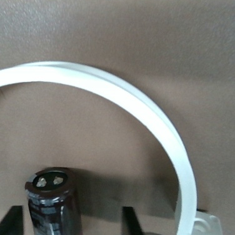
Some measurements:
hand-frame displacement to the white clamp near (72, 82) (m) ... 0.004 to the right, then 0.090 up, then 0.049 back
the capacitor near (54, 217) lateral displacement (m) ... 0.008 to the left
